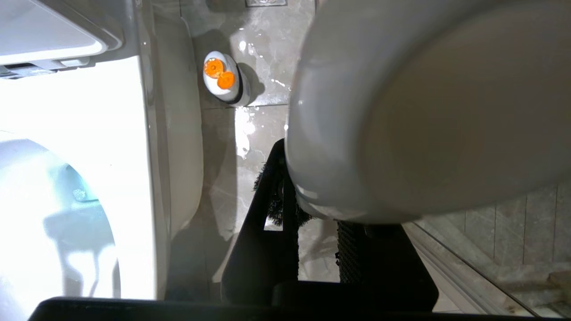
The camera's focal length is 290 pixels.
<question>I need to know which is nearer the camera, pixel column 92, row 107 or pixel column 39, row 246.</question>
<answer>Pixel column 92, row 107.</answer>
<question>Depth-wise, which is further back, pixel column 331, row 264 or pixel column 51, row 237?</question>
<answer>Pixel column 331, row 264.</answer>
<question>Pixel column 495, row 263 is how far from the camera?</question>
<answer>Approximately 76.6 centimeters.</answer>
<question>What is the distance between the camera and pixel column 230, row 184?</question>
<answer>Approximately 76.6 centimeters.</answer>
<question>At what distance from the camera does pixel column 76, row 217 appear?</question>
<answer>Approximately 51.1 centimeters.</answer>
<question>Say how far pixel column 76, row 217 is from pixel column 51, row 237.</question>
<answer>Approximately 4.7 centimeters.</answer>
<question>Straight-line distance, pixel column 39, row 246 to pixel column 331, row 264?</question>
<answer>Approximately 63.0 centimeters.</answer>
